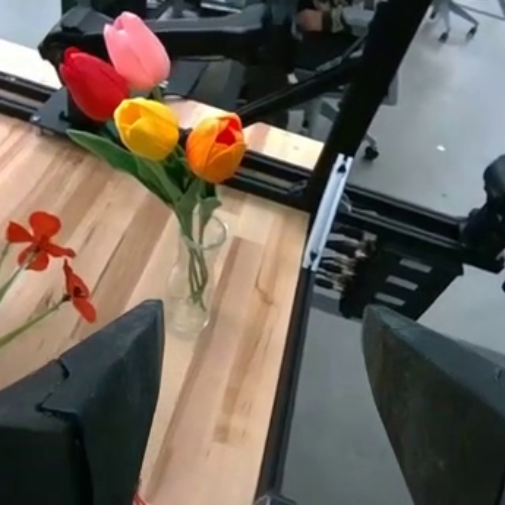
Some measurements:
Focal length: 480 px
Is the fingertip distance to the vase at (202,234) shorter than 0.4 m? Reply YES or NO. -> YES
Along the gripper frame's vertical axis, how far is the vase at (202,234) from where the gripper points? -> 0.074 m down
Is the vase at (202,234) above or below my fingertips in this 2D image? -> above
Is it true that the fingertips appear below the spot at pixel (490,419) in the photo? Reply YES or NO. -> NO
